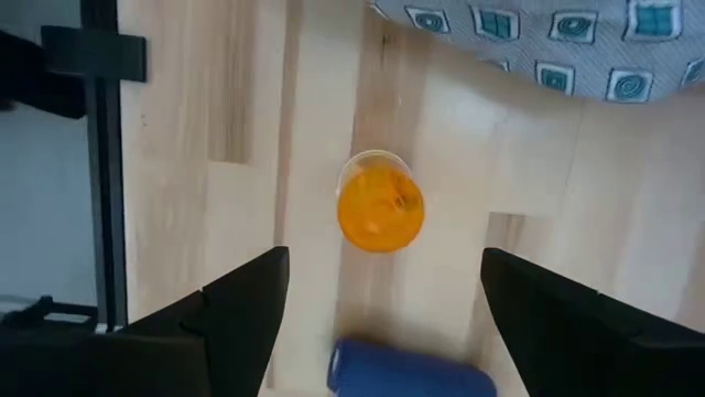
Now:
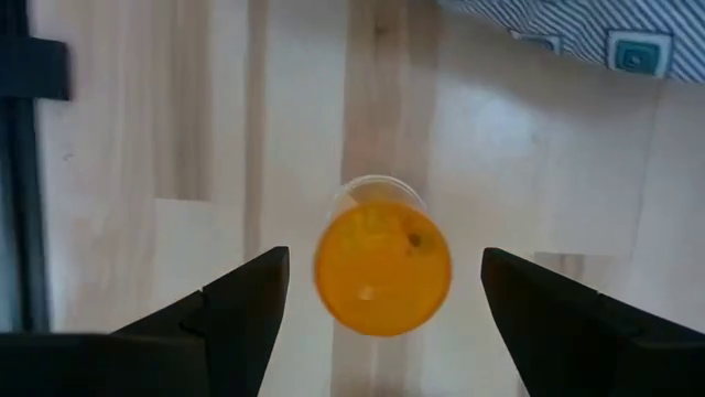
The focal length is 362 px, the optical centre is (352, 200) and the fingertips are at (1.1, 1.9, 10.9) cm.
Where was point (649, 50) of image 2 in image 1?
[561, 76]
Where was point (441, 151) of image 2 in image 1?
[426, 133]
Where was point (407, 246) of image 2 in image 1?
[398, 203]
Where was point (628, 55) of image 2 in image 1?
[549, 78]
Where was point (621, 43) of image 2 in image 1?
[544, 70]
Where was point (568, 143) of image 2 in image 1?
[520, 131]
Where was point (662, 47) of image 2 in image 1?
[568, 76]
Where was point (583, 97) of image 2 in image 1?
[531, 98]
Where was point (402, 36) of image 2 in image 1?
[402, 45]
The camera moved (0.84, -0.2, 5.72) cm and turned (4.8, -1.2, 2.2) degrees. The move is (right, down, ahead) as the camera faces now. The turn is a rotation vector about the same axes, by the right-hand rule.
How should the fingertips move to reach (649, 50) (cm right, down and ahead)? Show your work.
Match in image 1: (561, 76)
Lens distortion: small
Without the rotation = (561, 76) rotated by (-4.8, 1.2, -2.2) degrees = (561, 100)
Shift in x = 561 − 649 = -88 px
Pixels from centre = 561 − 352 = 209 px
Depth = (focal length × move right − pixels from centre × move ahead) ÷ shift = (362 × 0.84 − 209 × 5.72) ÷ (-88) = (304.08 − 1195.48) ÷ (-88) = -891.4 ÷ (-88) = 10.1 cm
Right of the camera = (x − centre x) × depth ÷ focal length = (649 − 352) × 10.1 ÷ 362 = 8.3 cm
Down from the camera = (y − centre y) × depth ÷ focal length = (50 − 200) × 10.1 ÷ 362 = -4.2 cm
Offset = (right, down, depth) − fingertips = (8.3, -4.2, 10.1) − (1.1, 1.9, 10.9) = (7.2, -6.1, -0.8) cm
Would the fingertips close on that exact spot? no
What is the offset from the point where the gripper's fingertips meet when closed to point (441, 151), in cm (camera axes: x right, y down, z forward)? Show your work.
Match in image 1: (426, 133)
Lens distortion: small
Without the rotation = (426, 133) rotated by (-4.8, 1.2, -2.2) degrees = (431, 161)
Shift in x = 431 − 441 = -10 px
Pixels from centre = 431 − 352 = 79 px
Depth = (focal length × move right − pixels from centre × move ahead) ÷ shift = (362 × 0.84 − 79 × 5.72) ÷ (-10) = (304.08 − 451.88) ÷ (-10) = -147.8 ÷ (-10) = 14.8 cm
Right of the camera = (x − centre x) × depth ÷ focal length = (441 − 352) × 14.8 ÷ 362 = 3.6 cm
Down from the camera = (y − centre y) × depth ÷ focal length = (151 − 200) × 14.8 ÷ 362 = -2.0 cm
Offset = (right, down, depth) − fingertips = (3.6, -2.0, 14.8) − (1.1, 1.9, 10.9) = (2.5, -3.9, 3.9) cm
Would the fingertips close on that exact spot? no
